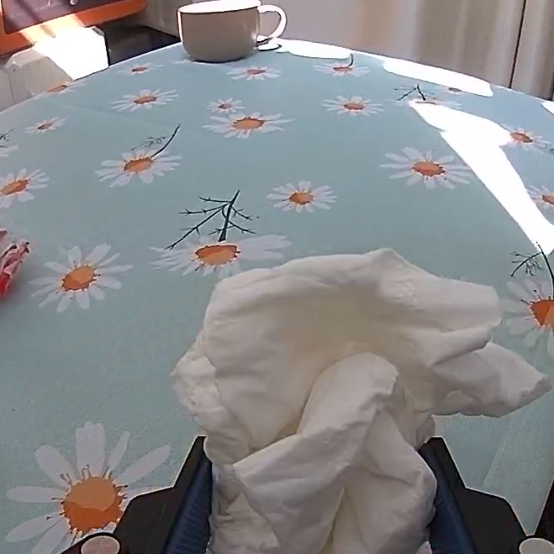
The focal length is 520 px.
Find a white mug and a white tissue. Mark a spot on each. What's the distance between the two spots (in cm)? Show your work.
White mug: pixel (217, 30), depth: about 52.7 cm
White tissue: pixel (315, 376), depth: about 10.2 cm
Offset across the image: about 36.8 cm
Depth offset = 52.7 - 10.2 = 42.5 cm
Straight-line distance = sqrt(offset across the image^2 + depth offset^2) = sqrt(36.8^2 + 42.5^2) = 56.2 cm
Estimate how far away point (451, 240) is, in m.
0.290
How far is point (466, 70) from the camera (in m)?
0.859
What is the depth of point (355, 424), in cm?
8.9
